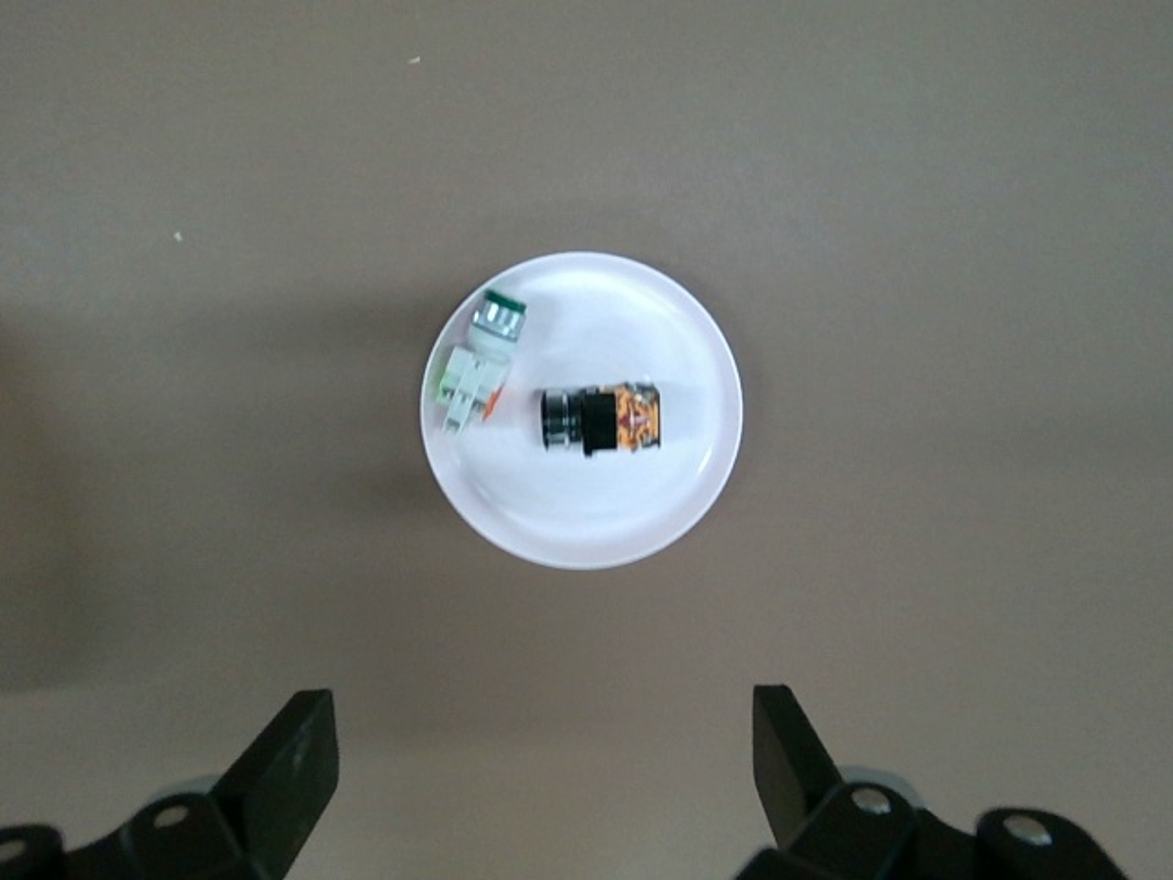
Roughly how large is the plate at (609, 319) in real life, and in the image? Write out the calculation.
Physical size ≈ 18.4 cm
Edge pixels: (420, 411), (741, 411)
Size in the image = 741 - 420 = 321 px
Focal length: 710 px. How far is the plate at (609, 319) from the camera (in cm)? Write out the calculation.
Depth = focal length · physical size / size in the image = 710 · 18.4 / 321 = 40.7 cm
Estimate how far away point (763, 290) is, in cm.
40.4
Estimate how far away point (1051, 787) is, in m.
0.481
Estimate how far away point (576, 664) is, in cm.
46.3
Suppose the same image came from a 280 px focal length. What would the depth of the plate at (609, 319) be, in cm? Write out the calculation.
Depth = focal length · physical size / size in the image = 280 · 18.4 / 321 = 16.0 cm
